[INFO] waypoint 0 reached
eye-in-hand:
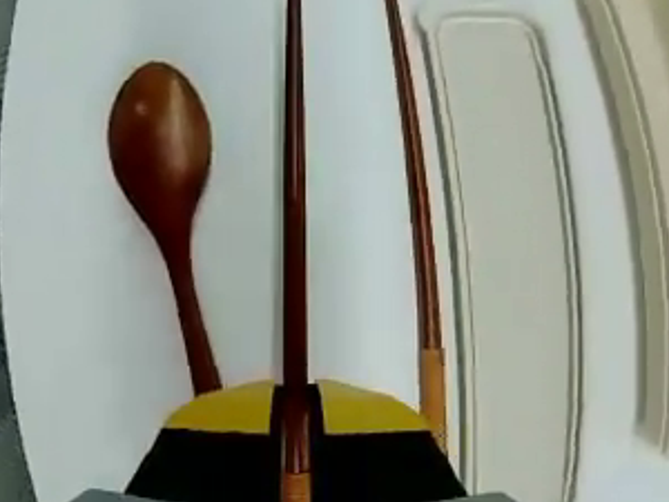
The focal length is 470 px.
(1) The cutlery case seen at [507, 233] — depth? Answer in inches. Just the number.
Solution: 7.0
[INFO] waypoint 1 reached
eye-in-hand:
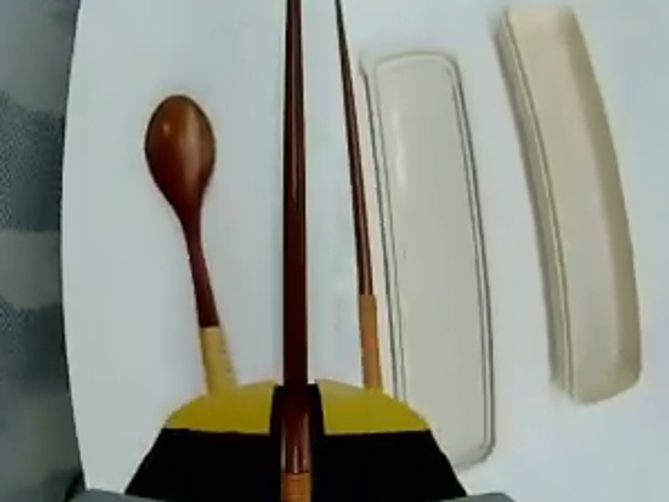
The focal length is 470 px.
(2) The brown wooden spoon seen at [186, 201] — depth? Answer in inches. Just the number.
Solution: 9.5
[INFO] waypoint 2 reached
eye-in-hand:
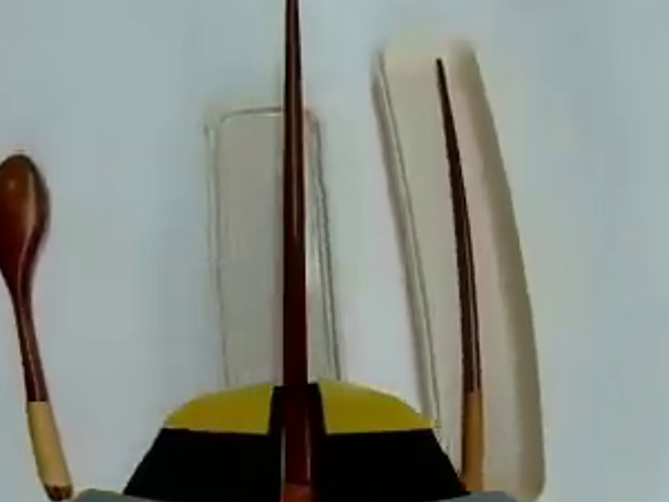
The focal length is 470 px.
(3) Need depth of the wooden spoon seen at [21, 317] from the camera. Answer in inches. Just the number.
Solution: 7.7
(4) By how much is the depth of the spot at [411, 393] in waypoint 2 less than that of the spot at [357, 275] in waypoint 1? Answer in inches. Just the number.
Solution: 1.4
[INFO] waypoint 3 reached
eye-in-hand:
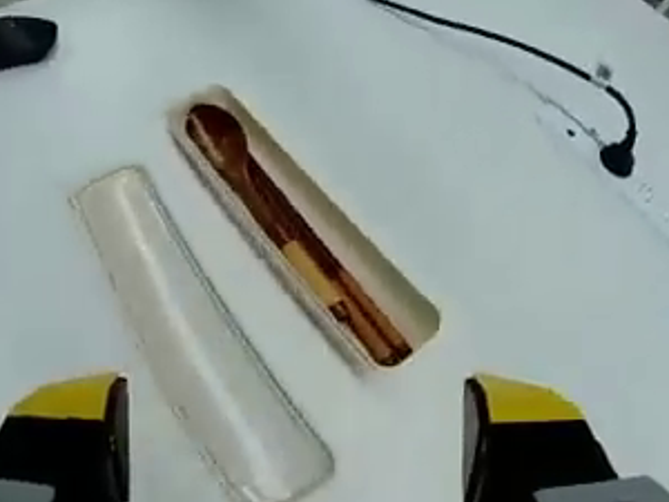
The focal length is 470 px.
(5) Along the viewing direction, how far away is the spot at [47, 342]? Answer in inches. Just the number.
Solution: 9.2
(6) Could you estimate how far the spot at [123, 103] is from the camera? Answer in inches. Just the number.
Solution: 13.5
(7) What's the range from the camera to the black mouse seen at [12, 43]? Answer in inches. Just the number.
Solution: 13.2
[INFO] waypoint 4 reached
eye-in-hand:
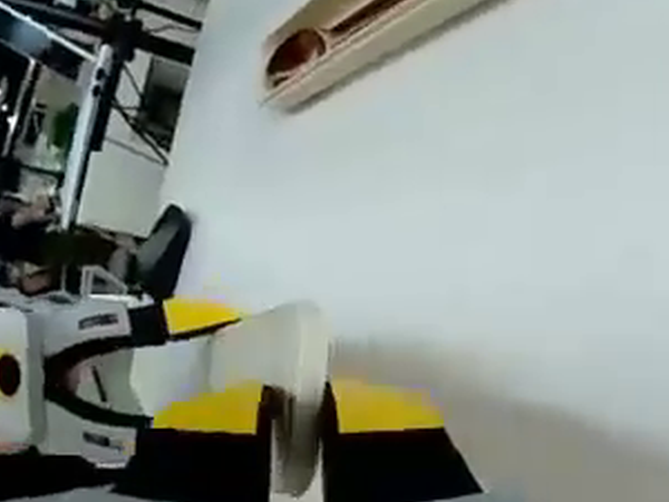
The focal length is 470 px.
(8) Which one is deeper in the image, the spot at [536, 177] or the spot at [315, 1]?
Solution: spot at [315, 1]
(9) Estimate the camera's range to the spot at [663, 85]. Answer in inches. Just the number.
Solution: 4.2
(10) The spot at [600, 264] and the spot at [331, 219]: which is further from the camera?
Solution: spot at [331, 219]
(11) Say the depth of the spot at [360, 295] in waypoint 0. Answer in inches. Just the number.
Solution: 6.9
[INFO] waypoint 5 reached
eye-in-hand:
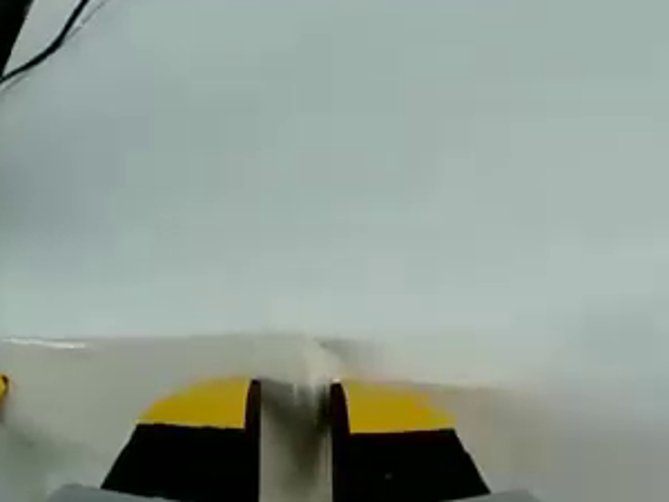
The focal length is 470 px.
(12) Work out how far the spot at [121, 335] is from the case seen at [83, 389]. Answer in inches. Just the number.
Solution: 1.4
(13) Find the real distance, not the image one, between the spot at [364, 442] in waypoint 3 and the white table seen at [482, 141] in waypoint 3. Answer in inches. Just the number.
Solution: 10.2
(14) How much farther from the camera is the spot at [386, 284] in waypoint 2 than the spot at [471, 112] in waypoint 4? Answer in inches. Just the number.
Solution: 1.9
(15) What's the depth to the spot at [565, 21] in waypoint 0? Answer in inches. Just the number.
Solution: 7.2
